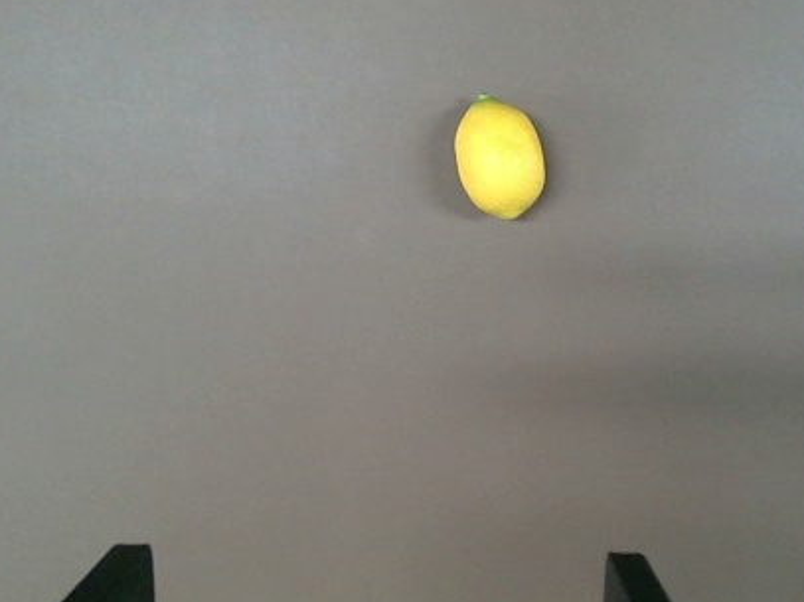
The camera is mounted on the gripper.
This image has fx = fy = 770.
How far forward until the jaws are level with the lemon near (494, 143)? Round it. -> Roughly 0.40 m ahead of the tips.
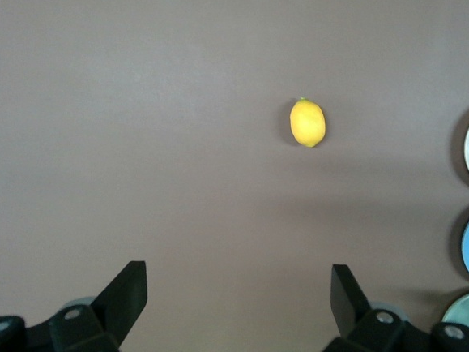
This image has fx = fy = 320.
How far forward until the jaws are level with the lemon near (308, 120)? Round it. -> Roughly 0.41 m ahead of the tips.
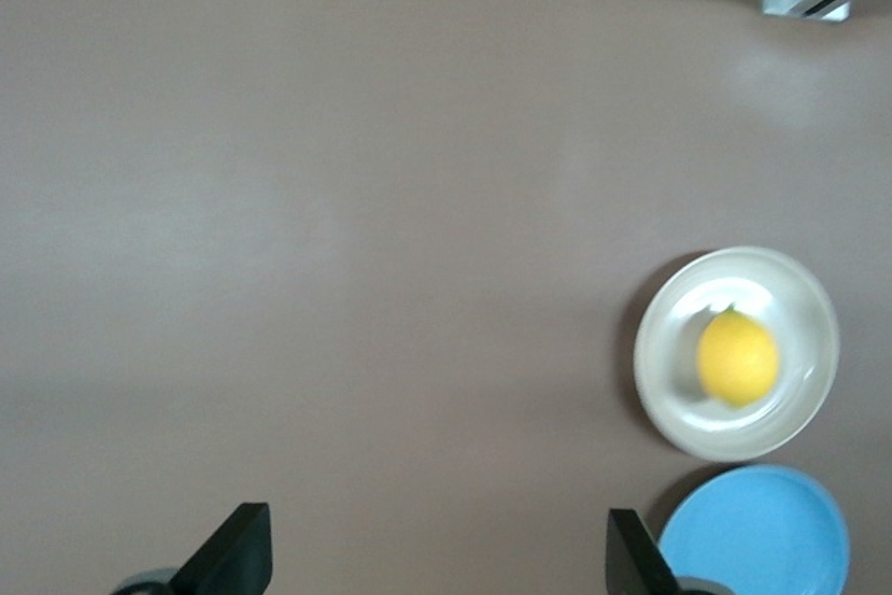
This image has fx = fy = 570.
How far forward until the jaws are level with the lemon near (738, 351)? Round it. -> Roughly 0.33 m ahead of the tips.
